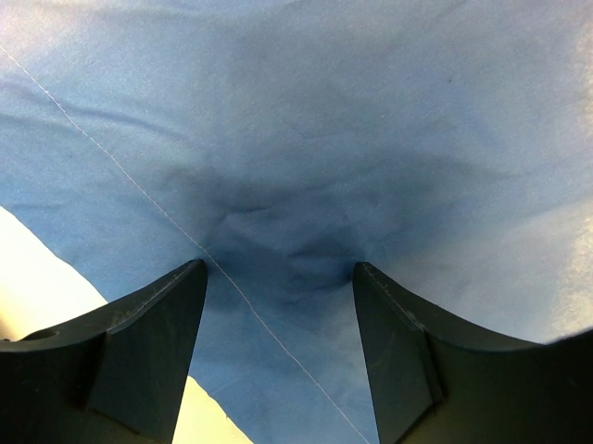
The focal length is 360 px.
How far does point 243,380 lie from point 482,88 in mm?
159

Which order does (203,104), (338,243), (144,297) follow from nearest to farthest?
(144,297), (203,104), (338,243)

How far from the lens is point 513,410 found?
0.158 feet

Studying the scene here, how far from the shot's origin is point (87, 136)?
128mm

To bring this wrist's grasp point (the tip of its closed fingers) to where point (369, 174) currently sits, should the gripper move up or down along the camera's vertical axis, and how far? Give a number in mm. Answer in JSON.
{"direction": "up", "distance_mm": 36}

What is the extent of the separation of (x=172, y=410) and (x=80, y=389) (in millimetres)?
56

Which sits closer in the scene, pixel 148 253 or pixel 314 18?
pixel 314 18

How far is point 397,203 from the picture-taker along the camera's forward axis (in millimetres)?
134

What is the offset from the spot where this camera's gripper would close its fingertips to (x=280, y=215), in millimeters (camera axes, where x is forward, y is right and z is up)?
(-11, 1, 22)

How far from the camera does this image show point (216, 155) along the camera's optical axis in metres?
0.13

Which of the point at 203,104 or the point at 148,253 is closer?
the point at 203,104

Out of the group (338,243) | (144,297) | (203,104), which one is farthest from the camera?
(338,243)

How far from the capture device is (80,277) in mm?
155

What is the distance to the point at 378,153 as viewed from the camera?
4.96 inches

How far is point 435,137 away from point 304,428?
0.16 m

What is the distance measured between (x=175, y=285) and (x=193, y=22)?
0.08 m

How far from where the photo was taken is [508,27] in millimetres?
109

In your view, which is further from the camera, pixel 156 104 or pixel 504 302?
pixel 504 302

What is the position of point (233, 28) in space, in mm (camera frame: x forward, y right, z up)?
(112, -18, 62)

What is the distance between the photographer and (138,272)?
0.15 m

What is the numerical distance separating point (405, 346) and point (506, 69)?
0.306 feet

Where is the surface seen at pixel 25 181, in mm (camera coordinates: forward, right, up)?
(136, -102, 18)

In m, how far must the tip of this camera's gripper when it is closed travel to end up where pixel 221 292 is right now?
0.03

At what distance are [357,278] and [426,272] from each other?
3.0 centimetres

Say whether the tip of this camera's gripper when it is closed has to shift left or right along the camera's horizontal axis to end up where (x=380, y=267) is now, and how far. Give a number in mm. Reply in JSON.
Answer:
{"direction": "right", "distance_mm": 41}

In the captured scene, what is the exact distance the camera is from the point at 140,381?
88 mm

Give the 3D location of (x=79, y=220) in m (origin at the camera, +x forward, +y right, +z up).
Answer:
(0.143, -0.085, 0.003)
